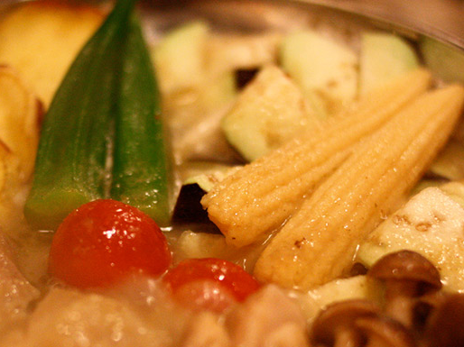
Query: What's the minimum gripper opening that fits around the red cherry tomato @ (106,245)? In millimeters, please. Leave out the unit.
Result: 28
Query: The brown mushroom cap @ (407,270): how long? In millimeters, please. Leave out the unit.
Result: 15
Query: Set the gripper width for the baby corn @ (301,165): how wide is it? In millimeters, please. Leave out the unit.
Result: 13
Query: Looking at this photo, what's the depth of the brown mushroom cap @ (407,270)? In millimeters, please. Leave out the unit.
Result: 184
Query: When you look at this picture and think about how far things are from the camera, which would you say is nearer, the shimeji mushroom @ (339,339) or the baby corn @ (301,165)?
Result: shimeji mushroom
Query: Camera-to-red cherry tomato @ (106,245) range? In millimeters, please. Leave out the unit.
Result: 197
